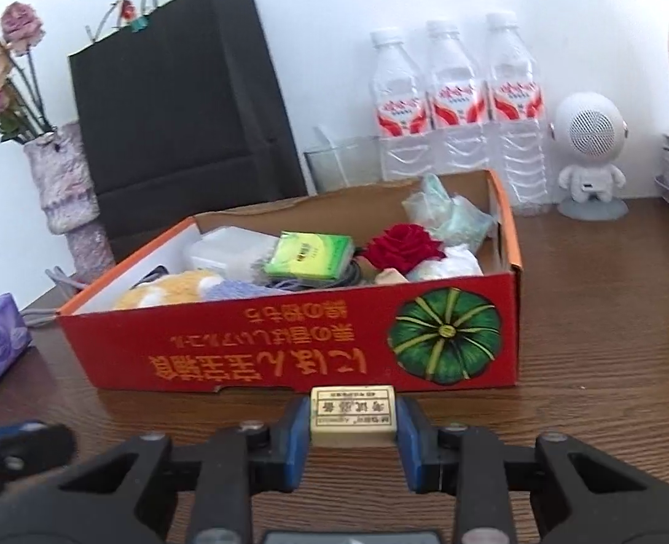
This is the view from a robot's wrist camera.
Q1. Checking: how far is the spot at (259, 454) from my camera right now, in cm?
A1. 9.2 cm.

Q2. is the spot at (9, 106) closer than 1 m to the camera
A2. Yes.

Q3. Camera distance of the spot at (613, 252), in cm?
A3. 34.7 cm.

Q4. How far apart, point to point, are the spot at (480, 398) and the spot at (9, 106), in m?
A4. 0.654 m.

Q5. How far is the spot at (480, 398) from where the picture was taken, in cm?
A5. 23.1 cm.

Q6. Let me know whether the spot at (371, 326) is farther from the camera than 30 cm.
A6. No.

